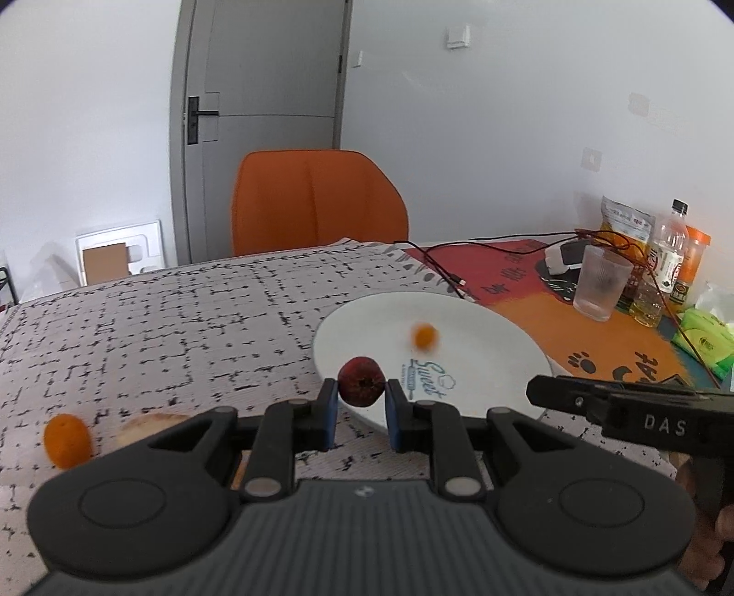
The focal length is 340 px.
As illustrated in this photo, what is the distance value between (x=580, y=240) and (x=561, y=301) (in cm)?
18.5

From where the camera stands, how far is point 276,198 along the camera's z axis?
73.5 centimetres

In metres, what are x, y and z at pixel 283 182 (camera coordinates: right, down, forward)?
(-0.189, -0.290, 0.753)

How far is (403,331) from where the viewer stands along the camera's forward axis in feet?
1.12

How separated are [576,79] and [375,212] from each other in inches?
26.33

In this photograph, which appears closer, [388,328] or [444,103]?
[388,328]

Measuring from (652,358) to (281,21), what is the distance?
6.222ft

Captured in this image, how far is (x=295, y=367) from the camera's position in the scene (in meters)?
0.30

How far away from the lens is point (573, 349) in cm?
37.0

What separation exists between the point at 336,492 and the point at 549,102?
995 mm

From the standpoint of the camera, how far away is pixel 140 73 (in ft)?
3.34

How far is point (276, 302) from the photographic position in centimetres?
39.2

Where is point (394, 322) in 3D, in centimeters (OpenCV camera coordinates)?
(3.1, 1.7, 34.4)

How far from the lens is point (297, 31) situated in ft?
4.18

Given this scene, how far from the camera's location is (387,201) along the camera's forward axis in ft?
2.86

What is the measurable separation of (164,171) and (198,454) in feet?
5.49

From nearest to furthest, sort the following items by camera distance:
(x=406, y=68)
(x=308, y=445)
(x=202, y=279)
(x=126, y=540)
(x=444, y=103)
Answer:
(x=126, y=540)
(x=308, y=445)
(x=202, y=279)
(x=444, y=103)
(x=406, y=68)

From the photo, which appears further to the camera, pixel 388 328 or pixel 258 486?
pixel 388 328

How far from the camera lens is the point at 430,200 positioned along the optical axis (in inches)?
47.93

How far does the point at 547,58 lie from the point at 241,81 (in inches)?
51.82

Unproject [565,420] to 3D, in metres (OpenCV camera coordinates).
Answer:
(0.181, 0.103, 0.254)

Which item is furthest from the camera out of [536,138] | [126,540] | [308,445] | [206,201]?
[206,201]
